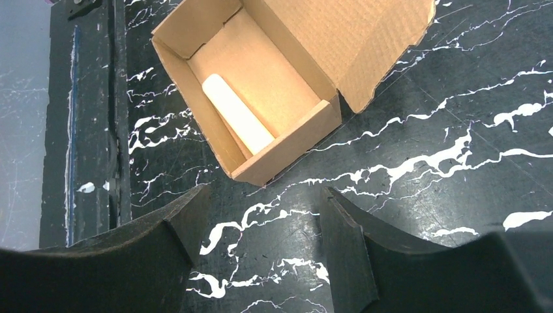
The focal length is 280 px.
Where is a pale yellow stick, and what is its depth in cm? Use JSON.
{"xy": [254, 135], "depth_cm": 25.3}
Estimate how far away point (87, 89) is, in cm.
39.2
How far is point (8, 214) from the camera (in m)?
0.395
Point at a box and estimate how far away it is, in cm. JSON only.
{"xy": [296, 51], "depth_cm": 23.3}
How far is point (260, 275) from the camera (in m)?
0.241
